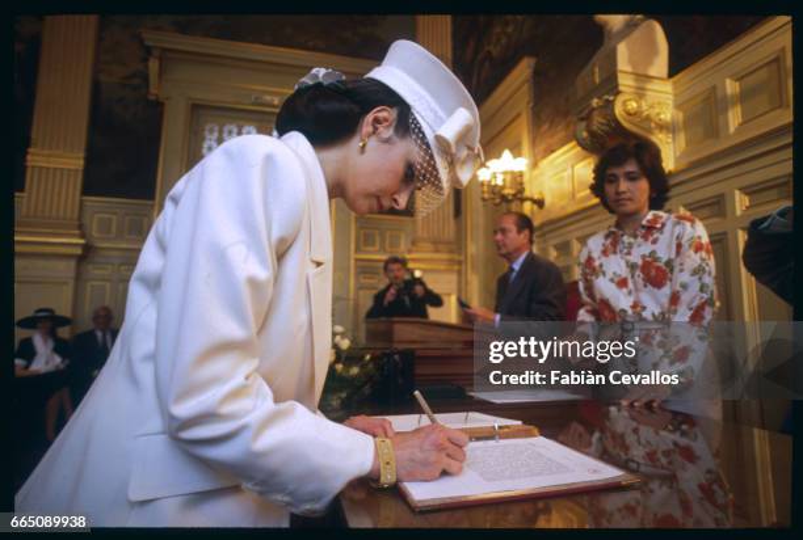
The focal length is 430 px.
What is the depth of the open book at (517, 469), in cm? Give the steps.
Edge pixels: (406, 500), (628, 472)
Real span ≈ 34.6 cm
Span in pixels = √((628 − 406)² + (500 − 472)²) = 224 px
Depth = focal length × real span ÷ span in pixels = 430 × 34.6 ÷ 224 = 66.4 cm
